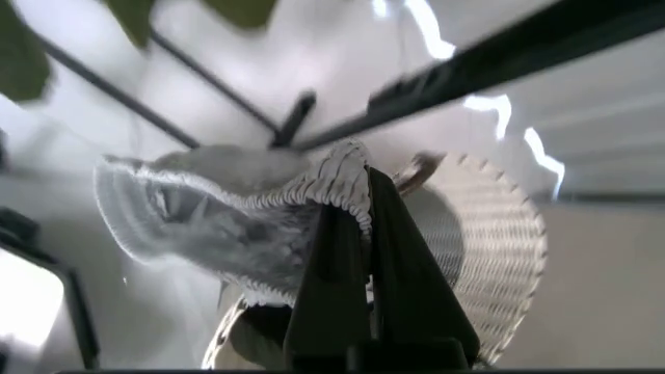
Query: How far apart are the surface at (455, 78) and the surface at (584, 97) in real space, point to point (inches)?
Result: 34.7 inches.
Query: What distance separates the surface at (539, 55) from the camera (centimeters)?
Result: 22.7 centimeters.
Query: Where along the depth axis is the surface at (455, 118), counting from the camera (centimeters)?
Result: 107.4 centimeters.
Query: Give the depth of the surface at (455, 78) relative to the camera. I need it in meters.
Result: 0.288 meters.
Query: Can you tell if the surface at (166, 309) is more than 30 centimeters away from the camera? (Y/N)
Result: Y.
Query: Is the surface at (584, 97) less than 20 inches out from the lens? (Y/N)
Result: N.
